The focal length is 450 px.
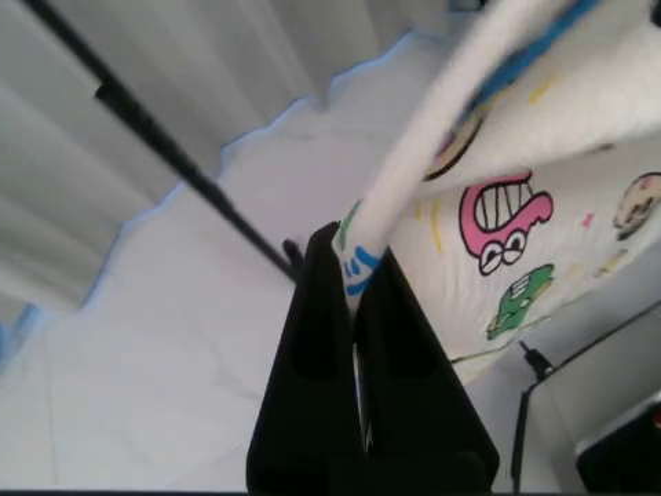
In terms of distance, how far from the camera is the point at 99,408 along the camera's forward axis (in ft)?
3.895

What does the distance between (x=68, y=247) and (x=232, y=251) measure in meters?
0.597

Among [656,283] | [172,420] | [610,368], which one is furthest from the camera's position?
[172,420]

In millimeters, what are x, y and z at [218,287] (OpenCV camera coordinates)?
(-318, 112, 1252)

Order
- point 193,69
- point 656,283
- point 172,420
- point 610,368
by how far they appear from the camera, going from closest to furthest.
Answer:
point 610,368, point 656,283, point 172,420, point 193,69

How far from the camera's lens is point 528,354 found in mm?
755

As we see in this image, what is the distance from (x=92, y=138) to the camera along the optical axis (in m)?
1.310

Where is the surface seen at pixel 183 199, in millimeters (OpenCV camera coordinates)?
(-482, -159, 1446)

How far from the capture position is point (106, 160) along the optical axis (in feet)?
4.532

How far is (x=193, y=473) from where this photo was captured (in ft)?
3.415

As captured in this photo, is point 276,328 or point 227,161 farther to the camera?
point 227,161

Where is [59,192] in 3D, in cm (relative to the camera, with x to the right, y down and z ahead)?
(-86.2, -17.7, 137.4)

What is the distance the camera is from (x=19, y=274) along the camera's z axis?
127.3 cm

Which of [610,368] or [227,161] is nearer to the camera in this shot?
[610,368]

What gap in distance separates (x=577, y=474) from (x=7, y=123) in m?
1.435

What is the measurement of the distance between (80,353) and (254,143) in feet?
2.748

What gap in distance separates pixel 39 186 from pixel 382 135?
1.046 m

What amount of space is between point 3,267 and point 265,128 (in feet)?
2.920

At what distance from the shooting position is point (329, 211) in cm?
126.1

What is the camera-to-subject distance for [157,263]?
1353 mm

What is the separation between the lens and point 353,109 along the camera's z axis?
4.582 ft

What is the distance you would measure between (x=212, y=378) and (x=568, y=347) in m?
0.821

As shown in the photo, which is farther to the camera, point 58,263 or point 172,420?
point 58,263
